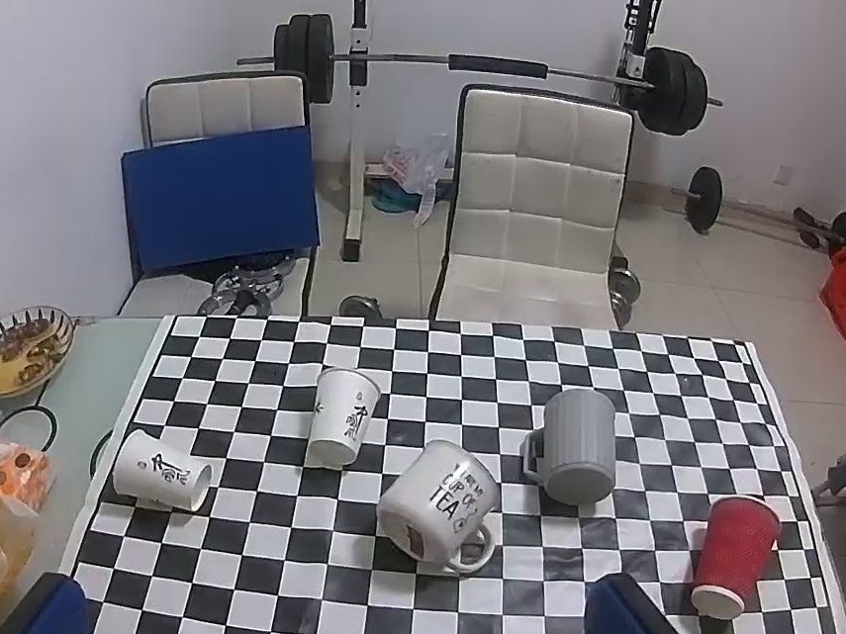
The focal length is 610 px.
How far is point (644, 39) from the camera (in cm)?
168.5
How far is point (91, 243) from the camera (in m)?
1.192
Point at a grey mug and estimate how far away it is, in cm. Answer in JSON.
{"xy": [576, 458], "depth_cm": 59.1}
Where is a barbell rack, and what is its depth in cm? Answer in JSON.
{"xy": [358, 55], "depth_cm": 185.6}
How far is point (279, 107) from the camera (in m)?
1.332
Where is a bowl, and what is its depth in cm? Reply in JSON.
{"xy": [22, 352], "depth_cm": 81.0}
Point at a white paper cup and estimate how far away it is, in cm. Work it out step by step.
Position in the image: (343, 416)
Opposite edges: (335, 469), (351, 370)
Size in pixels = sqrt((351 - 335)**2 + (469 - 370)**2) = 100 px
Actual size ~ 11.2 cm
Distance = focal length * actual size / size in pixels = 610 * 11.2 / 100 = 68.3 cm
